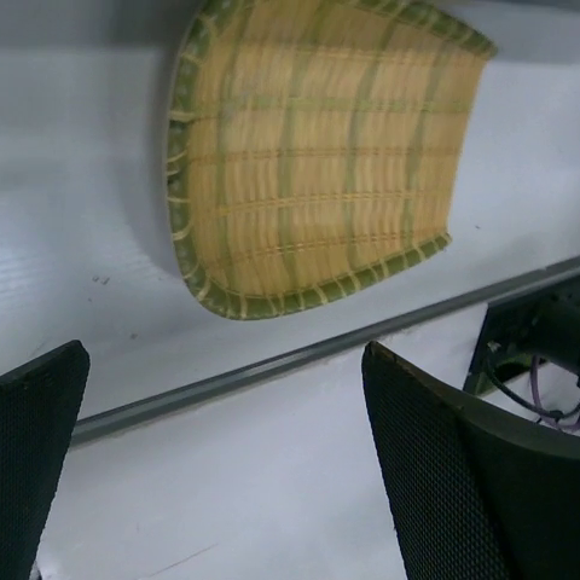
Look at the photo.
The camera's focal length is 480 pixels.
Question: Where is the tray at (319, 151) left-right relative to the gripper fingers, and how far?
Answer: Right by 0.050 m.

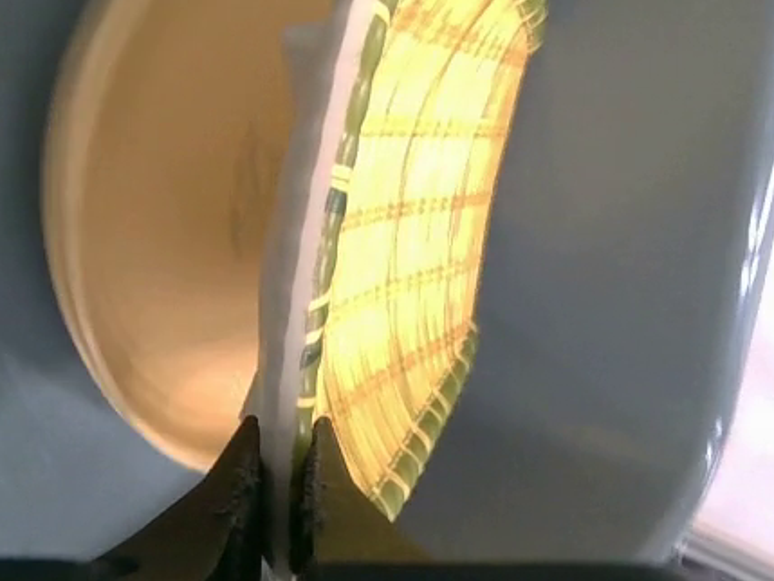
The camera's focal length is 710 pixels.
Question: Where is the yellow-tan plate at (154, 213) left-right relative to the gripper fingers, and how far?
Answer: Left by 0.045 m.

